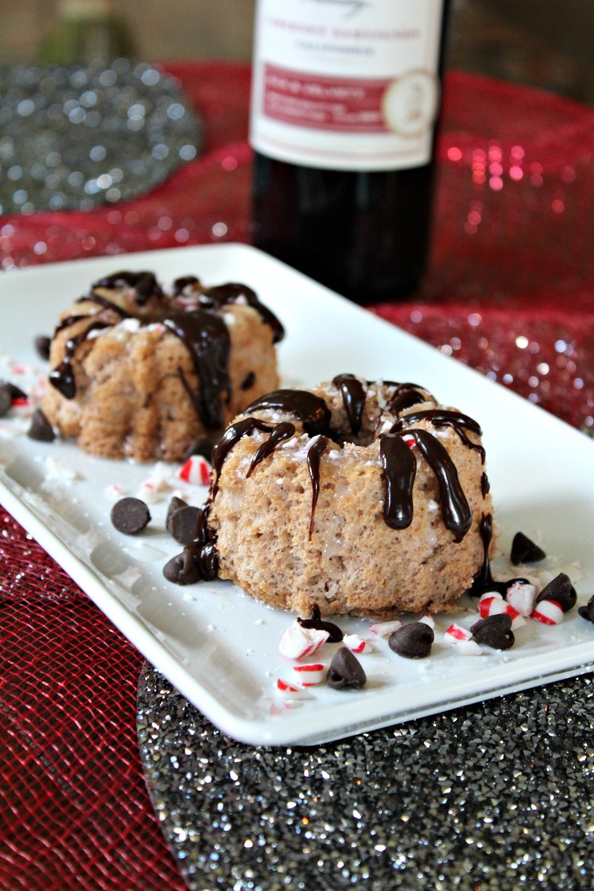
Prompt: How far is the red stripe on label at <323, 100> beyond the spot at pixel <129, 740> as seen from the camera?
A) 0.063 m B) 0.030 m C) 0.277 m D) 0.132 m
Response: C

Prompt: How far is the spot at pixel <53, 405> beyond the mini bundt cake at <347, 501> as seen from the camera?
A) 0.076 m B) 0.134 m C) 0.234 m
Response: B

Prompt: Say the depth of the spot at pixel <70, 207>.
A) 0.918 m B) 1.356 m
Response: A

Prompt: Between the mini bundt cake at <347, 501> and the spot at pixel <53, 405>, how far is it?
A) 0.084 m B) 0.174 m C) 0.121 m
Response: B

